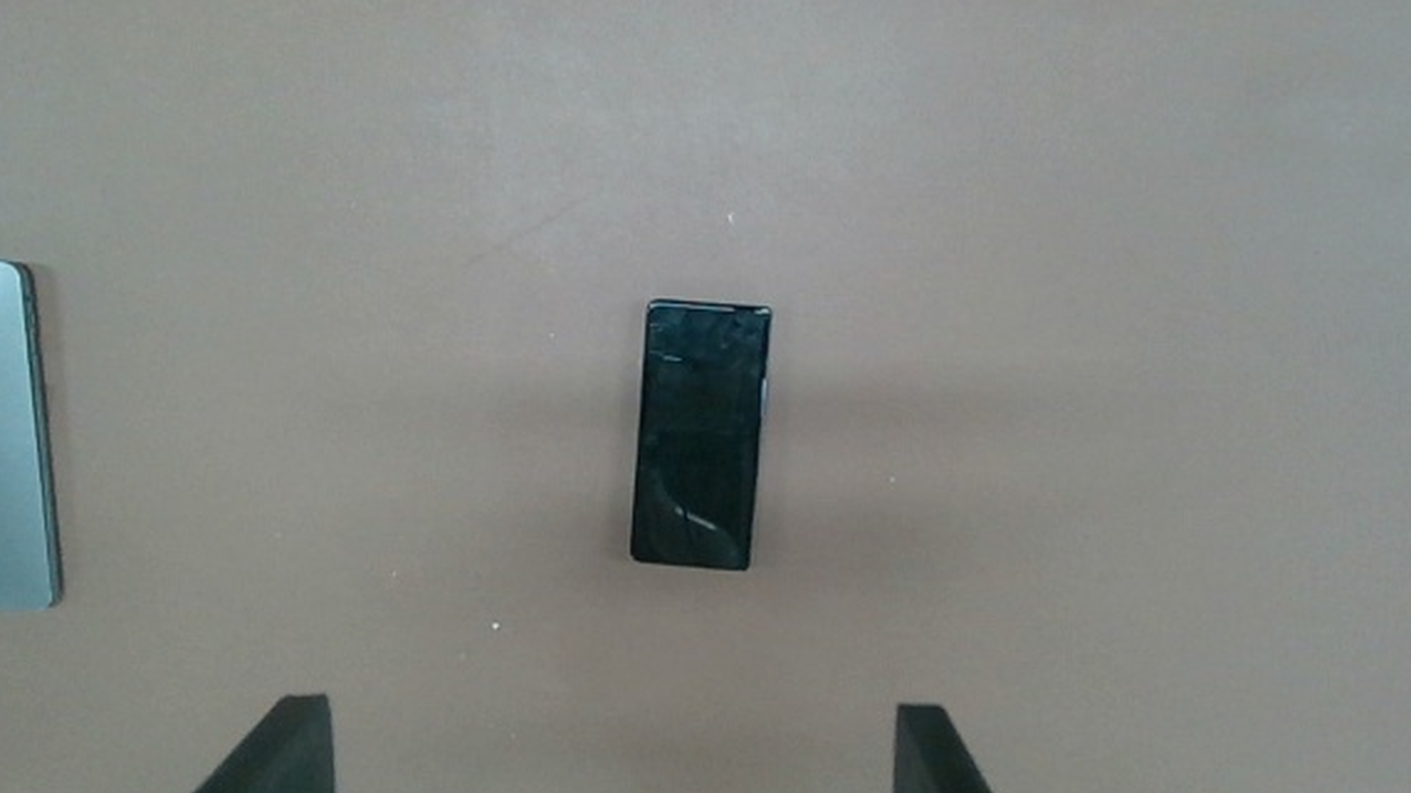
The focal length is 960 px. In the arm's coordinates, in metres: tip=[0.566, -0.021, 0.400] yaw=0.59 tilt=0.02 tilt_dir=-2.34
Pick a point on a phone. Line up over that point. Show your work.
Phone: pixel (705, 361)
Going straight down, the gripper lands at: (674, 398)
Error right in the image ≈ 0.018 m
Error up in the image ≈ 0.021 m
Image right, in the arm's axes = (cos(yaw), sin(yaw)) = (cos(0.59), sin(0.59)) = (0.831, 0.556)
Image up, in the arm's axes = (-sin(yaw), cos(yaw)) = (-0.556, 0.831)
Move = error right * image right + error up * image up = 0.018 * (0.831, 0.556) + 0.021 * (-0.556, 0.831) = (0.003, 0.027) m
Target = tip + move = (0.566, -0.021) + (0.003, 0.027) = (0.569, 0.006) m
Length of the move = sqrt(0.003^2 + 0.027^2) = 0.027 m
Lined up to begin with (within 0.02 m)? 0.027 >= 0.02, so no
